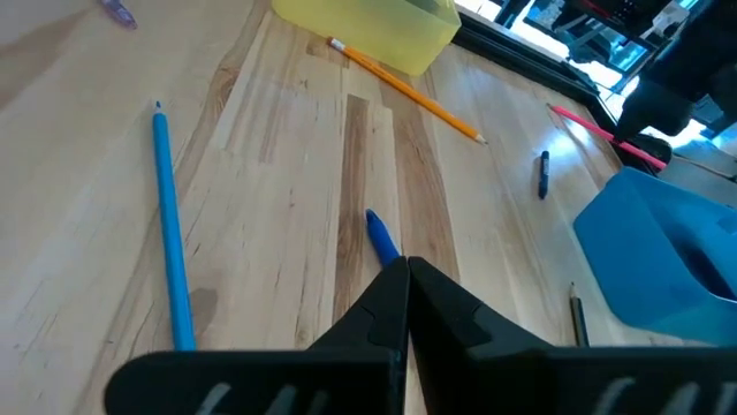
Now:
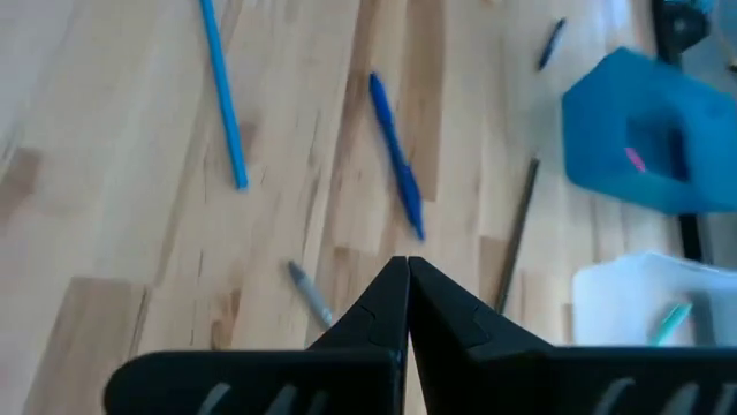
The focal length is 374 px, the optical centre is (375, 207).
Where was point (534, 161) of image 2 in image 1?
[575, 302]
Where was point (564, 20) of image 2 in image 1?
[547, 154]
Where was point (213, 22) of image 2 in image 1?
[172, 165]
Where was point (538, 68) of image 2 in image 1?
[539, 198]
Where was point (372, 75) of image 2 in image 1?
[368, 211]
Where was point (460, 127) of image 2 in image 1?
[479, 267]
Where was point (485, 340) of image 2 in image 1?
on the gripper
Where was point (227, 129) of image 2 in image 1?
[176, 297]
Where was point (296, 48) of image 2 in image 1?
[275, 191]
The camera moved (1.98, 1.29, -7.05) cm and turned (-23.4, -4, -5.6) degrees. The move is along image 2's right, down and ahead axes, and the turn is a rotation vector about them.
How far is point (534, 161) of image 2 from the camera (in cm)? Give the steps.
Same point in image 1: (575, 302)
Lens distortion: small
With the camera's turn undone = (575, 302) rotated by (23.4, 4, 5.6) degrees = (601, 168)
Parallax in x = 601 - 534 = 67 px
Pixels from centre = 601 - 375 = 226 px
Depth = (focal length * move right - pixels from centre * move ahead) / parallax = (374 * 1.98 - 226 * (-7.05)) / 67 = (740.52 - (-1593.3)) / 67 = 2333.82 / 67 = 34.8 cm
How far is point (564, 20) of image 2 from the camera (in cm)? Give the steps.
Same point in image 1: (547, 154)
Lens distortion: small
With the camera's turn undone = (547, 154) rotated by (23.4, 4, 5.6) degrees = (623, -4)
Parallax in x = 623 - 564 = 59 px
Pixels from centre = 623 - 375 = 248 px
Depth = (focal length * move right - pixels from centre * move ahead) / parallax = (374 * 1.98 - 248 * (-7.05)) / 59 = (740.52 - (-1748.4)) / 59 = 2488.92 / 59 = 42.2 cm
